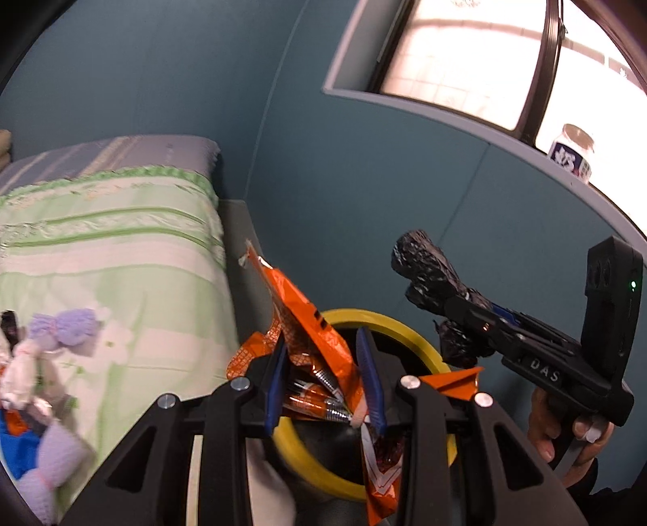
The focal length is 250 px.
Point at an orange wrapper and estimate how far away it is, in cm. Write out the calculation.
Pixel: (308, 333)
Edge pixels: (285, 339), (318, 311)
Span in pixels = √((318 - 285)² + (339 - 311)²) = 43 px
Real span ≈ 1.8 cm
Distance from the camera = focal length × real span / span in pixels = 250 × 1.8 / 43 = 10.5 cm
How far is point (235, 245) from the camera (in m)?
1.289
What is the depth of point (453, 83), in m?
0.464
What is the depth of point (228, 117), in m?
1.255
